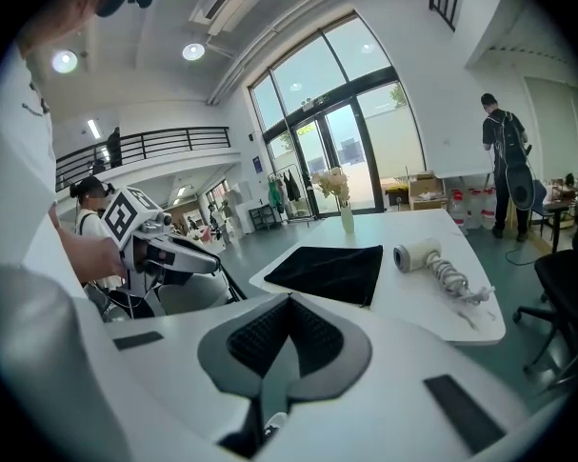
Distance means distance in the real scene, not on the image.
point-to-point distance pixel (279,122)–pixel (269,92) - 3.4 ft
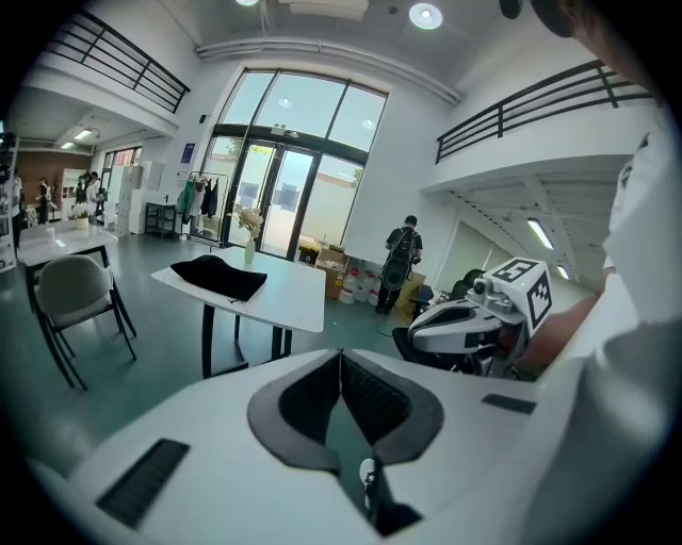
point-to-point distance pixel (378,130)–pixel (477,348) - 12.7 ft
